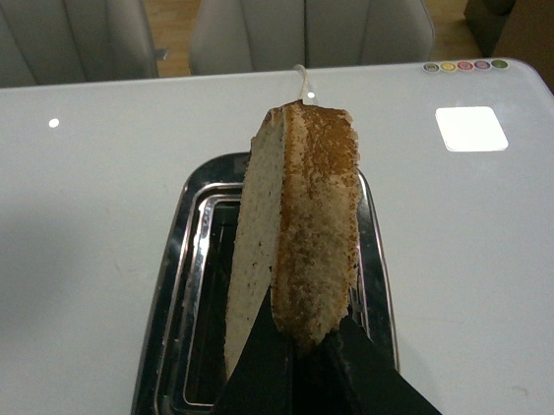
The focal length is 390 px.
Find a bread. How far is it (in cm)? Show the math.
Position in the image: (297, 221)
Opposite edges: (286, 333), (315, 108)
Apparent size = √((315 − 286)² + (333 − 108)²) = 227 px
Physical size ≈ 5.0 cm
Depth = focal length × physical size / apparent size = 390 × 5.0 / 227 = 8.6 cm
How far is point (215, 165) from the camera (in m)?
0.325
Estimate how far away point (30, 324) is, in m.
0.456
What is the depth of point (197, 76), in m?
0.714
